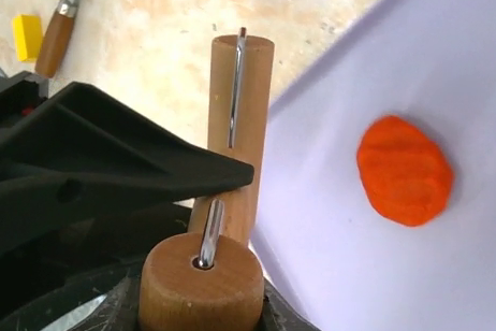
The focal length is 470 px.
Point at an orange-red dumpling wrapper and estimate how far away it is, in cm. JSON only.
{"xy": [404, 170], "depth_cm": 28.5}
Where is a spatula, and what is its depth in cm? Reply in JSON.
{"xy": [62, 17], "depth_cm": 50.2}
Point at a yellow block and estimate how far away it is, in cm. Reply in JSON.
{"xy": [27, 37], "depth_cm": 54.6}
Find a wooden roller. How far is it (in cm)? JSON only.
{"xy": [200, 324], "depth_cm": 10.5}
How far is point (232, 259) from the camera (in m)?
0.115
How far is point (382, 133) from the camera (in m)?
0.294
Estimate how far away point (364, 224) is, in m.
0.324
